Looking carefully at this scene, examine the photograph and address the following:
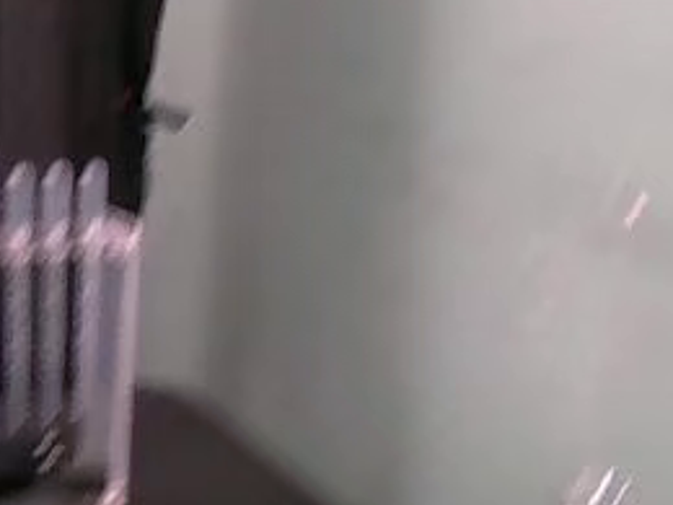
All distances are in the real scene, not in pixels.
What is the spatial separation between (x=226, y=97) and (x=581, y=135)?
628 mm

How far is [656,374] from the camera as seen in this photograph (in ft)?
2.876

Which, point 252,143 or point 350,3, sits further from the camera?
point 252,143

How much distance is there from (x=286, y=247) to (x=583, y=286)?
0.505m

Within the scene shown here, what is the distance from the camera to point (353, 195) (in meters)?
1.189

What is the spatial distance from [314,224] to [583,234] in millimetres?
436

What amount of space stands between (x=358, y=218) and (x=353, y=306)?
115 mm

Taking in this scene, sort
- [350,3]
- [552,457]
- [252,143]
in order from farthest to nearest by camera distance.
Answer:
[252,143]
[350,3]
[552,457]

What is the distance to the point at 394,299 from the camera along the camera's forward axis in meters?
1.163

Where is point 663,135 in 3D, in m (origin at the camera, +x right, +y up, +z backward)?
(0.261, 0.094, -0.819)

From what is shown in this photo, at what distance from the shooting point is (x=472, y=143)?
100.6 cm

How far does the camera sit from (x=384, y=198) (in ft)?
3.746

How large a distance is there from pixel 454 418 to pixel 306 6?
499mm

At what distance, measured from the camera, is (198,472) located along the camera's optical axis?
0.656 m

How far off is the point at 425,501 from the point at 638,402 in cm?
37.0

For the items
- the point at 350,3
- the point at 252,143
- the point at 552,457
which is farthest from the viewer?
the point at 252,143

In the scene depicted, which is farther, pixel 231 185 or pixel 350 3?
pixel 231 185

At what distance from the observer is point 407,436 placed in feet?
3.932

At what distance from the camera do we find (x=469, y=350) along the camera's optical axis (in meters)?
1.072

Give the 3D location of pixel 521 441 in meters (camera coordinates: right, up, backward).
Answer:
(0.184, -0.187, -1.036)

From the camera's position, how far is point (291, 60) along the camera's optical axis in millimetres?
1236

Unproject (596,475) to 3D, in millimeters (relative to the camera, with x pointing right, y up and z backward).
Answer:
(239, -204, -960)
